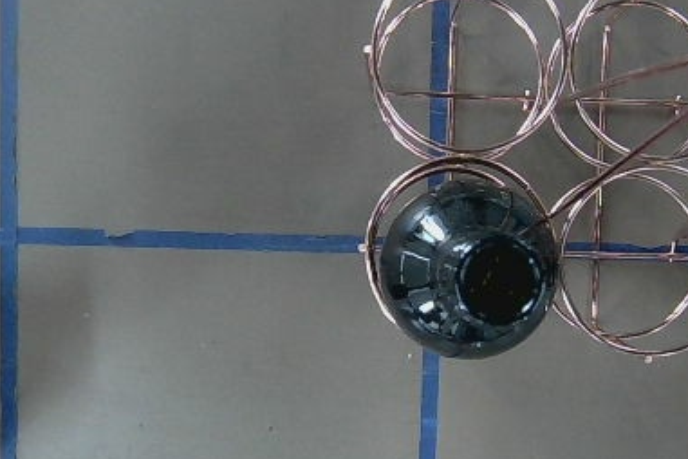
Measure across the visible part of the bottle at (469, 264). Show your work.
True size: about 6.9 cm
Endpoints: (435, 351), (500, 189)
Size in the image = sqrt((500 - 435)^2 + (351 - 189)^2) = 175 px
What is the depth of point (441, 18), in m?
0.47
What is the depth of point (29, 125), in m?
0.47
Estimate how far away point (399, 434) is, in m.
0.49
